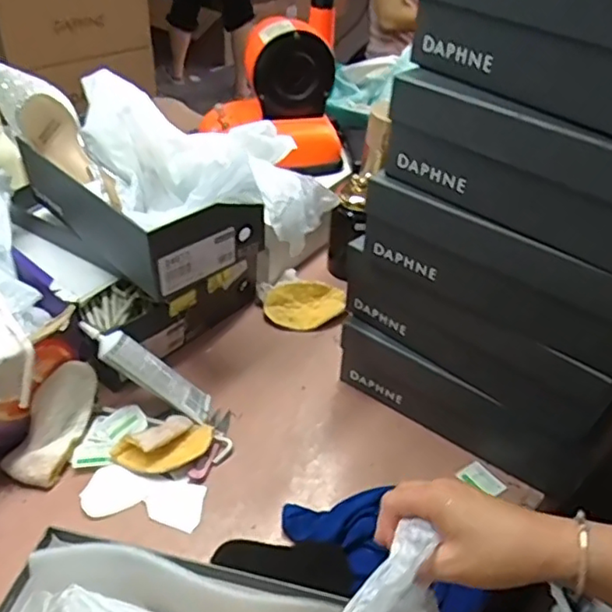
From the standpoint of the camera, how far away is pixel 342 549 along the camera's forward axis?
1.893ft

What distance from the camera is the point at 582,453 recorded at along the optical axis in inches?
23.87

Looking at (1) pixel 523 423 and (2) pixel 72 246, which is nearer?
(1) pixel 523 423

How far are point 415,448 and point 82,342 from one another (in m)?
0.391

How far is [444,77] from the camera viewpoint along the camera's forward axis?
53.6 cm

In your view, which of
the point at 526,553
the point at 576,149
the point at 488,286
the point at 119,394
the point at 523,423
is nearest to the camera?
the point at 526,553

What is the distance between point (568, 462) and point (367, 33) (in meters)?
1.633

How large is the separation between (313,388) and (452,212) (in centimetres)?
30.6

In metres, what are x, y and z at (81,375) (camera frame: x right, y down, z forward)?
(-0.248, 0.077, 0.681)

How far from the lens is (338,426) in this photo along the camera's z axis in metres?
0.722

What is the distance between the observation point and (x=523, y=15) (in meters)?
0.456

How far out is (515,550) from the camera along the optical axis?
15.52 inches

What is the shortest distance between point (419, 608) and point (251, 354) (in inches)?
17.20

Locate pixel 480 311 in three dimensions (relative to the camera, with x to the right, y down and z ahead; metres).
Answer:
(0.167, 0.005, 0.592)

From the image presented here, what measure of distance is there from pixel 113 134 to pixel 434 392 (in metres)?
0.476

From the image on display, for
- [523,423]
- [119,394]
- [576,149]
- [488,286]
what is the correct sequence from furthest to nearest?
[119,394] > [523,423] > [488,286] > [576,149]

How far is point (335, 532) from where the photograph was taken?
0.595 m

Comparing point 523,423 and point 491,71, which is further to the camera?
point 523,423

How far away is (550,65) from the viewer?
0.460 meters

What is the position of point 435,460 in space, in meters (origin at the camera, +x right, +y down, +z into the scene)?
(0.147, 0.175, 0.701)

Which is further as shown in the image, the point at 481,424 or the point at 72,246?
the point at 72,246

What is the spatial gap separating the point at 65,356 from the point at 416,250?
1.272ft

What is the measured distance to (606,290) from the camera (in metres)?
0.489
